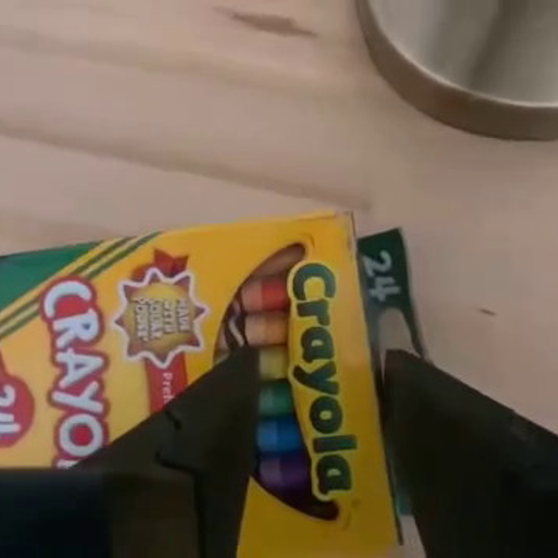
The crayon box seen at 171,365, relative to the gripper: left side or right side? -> left
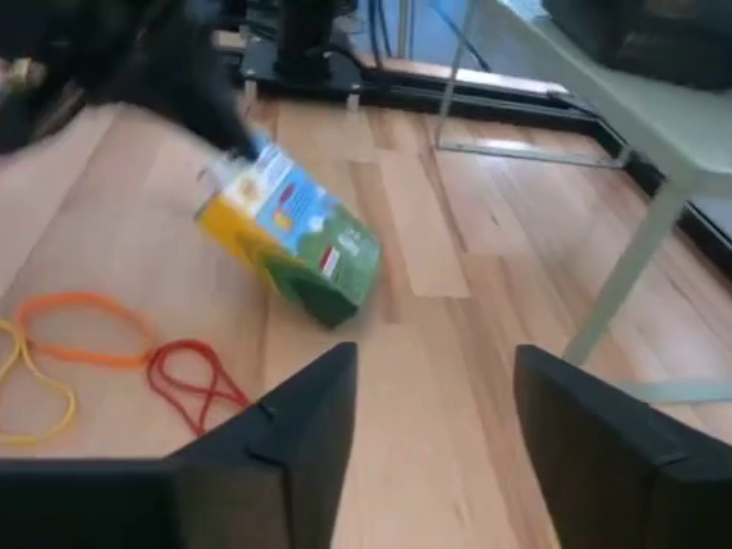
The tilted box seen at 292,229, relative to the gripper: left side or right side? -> left
